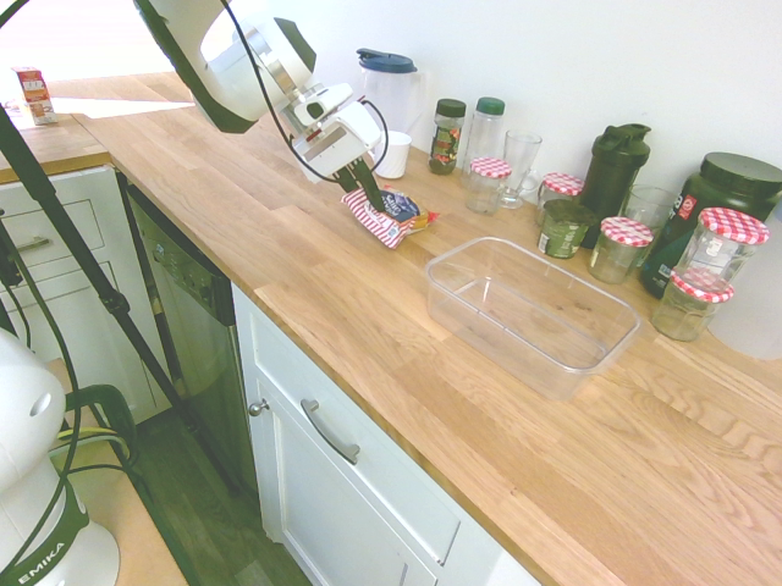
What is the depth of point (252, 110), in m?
0.665
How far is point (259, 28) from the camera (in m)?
0.635
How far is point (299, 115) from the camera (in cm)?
74.1
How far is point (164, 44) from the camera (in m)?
0.510
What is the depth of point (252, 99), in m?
0.653
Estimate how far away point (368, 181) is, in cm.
79.9
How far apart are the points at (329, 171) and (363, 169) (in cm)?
7.1
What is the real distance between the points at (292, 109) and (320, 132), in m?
0.054
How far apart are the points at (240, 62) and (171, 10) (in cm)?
16.4
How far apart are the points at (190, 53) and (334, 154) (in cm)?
28.8
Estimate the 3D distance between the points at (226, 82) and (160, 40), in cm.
13.0
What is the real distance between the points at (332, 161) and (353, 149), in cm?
6.5
